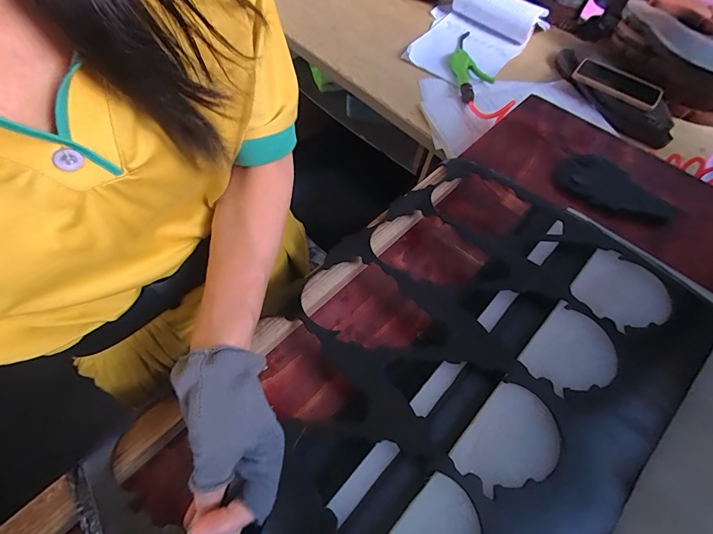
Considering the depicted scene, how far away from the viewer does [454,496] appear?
0.281m

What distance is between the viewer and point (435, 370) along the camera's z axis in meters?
0.348

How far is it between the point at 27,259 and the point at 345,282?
0.277 m

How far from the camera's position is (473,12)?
2.893ft

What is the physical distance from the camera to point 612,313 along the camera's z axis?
368 mm

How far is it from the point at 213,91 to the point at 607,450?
15.13 inches

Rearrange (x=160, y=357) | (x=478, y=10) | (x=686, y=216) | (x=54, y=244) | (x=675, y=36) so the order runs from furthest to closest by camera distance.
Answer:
(x=478, y=10) > (x=675, y=36) > (x=686, y=216) > (x=160, y=357) > (x=54, y=244)

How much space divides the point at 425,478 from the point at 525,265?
0.785 ft

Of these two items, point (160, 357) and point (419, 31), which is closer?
point (160, 357)

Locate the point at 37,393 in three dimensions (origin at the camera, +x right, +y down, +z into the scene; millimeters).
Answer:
(-1002, 399, 1194)

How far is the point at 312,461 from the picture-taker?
1.000 feet

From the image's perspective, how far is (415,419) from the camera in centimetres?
31.6

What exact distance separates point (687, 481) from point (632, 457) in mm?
43

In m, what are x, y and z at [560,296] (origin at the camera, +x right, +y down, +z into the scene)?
(0.204, 0.029, 0.379)

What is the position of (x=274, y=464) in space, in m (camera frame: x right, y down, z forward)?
(-0.056, 0.135, 0.259)

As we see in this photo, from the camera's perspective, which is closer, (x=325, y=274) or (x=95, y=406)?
(x=325, y=274)

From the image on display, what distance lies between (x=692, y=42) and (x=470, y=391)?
871 millimetres

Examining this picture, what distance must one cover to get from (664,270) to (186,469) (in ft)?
1.684

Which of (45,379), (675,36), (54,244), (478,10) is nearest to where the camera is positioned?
(54,244)

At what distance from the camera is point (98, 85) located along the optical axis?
0.185m

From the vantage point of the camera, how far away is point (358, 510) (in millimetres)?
283

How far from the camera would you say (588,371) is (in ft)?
1.110
